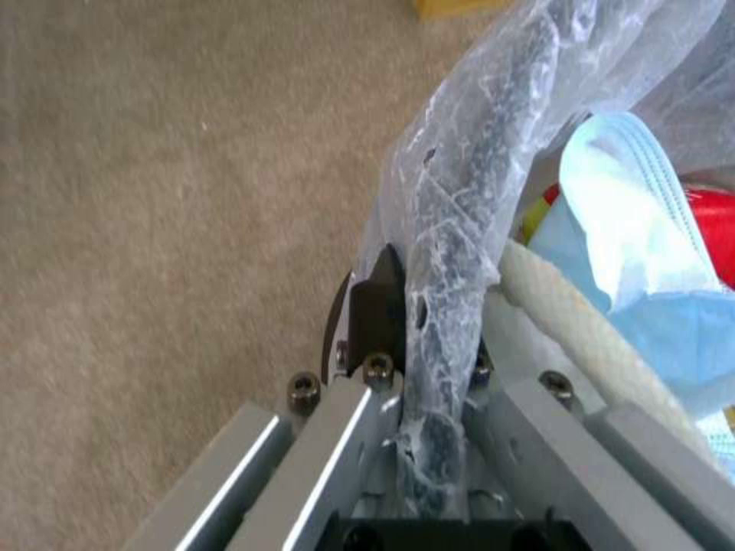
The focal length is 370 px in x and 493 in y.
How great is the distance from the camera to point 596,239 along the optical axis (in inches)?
4.91

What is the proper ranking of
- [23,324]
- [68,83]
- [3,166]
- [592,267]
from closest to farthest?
1. [592,267]
2. [23,324]
3. [3,166]
4. [68,83]

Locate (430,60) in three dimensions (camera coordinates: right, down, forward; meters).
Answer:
(0.090, -0.238, 0.545)

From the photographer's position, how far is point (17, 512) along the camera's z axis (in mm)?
327

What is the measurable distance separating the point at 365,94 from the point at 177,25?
265 millimetres

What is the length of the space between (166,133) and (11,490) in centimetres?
31.1

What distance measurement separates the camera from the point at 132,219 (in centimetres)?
41.7

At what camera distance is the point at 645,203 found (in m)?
0.13

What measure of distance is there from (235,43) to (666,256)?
0.53 meters

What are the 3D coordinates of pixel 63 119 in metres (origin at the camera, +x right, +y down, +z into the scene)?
(-0.366, -0.141, 0.440)

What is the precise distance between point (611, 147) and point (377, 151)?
1.208 ft

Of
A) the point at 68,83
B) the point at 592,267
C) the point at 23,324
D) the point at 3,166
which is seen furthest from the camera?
the point at 68,83

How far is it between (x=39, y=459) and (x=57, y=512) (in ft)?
0.14

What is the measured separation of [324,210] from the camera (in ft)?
1.49

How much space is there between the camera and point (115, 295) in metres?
0.39

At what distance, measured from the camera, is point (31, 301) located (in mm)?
378

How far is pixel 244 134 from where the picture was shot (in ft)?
1.54

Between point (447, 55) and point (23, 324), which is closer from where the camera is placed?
point (23, 324)

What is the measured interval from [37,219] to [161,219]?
128mm

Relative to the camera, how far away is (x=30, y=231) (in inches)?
15.64

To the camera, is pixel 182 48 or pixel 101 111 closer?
pixel 101 111

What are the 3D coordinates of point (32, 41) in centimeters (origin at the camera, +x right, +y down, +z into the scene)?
(-42.4, -22.2, 46.5)

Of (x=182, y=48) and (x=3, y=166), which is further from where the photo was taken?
(x=182, y=48)
